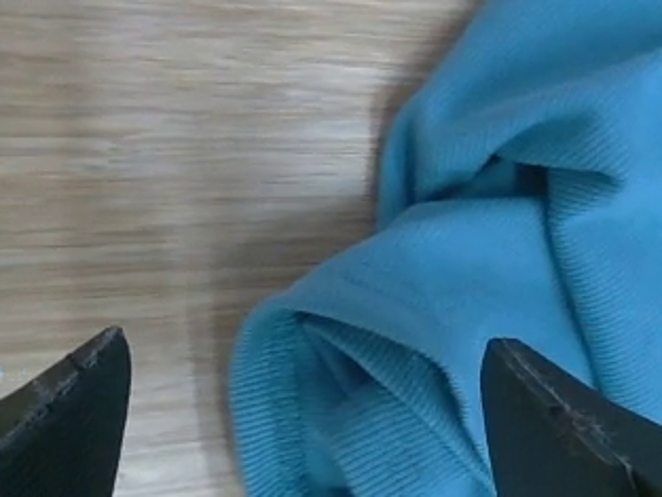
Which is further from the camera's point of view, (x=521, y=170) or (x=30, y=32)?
(x=521, y=170)

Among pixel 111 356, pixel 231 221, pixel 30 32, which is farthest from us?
pixel 231 221

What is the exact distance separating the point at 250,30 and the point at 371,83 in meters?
0.032

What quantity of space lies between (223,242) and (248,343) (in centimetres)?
2.7

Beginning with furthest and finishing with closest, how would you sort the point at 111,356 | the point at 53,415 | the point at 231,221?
the point at 231,221 → the point at 111,356 → the point at 53,415

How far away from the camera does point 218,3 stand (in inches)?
7.42

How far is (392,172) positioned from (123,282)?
70 mm

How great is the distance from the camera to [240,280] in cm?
20.0

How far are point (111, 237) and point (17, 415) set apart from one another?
0.090 m

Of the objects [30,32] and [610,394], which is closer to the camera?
[30,32]

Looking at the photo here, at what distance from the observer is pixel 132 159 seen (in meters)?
0.187

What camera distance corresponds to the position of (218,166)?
19.4 centimetres

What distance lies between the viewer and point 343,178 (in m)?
0.205

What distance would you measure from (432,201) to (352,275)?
0.033 m

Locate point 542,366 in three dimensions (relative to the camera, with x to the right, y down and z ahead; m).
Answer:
(0.032, 0.018, 0.124)

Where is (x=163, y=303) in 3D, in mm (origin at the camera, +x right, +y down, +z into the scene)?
(-39, 13, 195)

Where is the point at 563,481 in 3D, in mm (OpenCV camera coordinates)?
(28, 28, 101)

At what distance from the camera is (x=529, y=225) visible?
20.0 cm

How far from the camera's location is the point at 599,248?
0.201 m

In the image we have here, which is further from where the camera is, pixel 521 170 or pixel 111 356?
pixel 521 170

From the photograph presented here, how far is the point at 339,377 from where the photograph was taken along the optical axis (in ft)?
0.618

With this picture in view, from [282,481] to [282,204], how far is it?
0.065 metres

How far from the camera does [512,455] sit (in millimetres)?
126
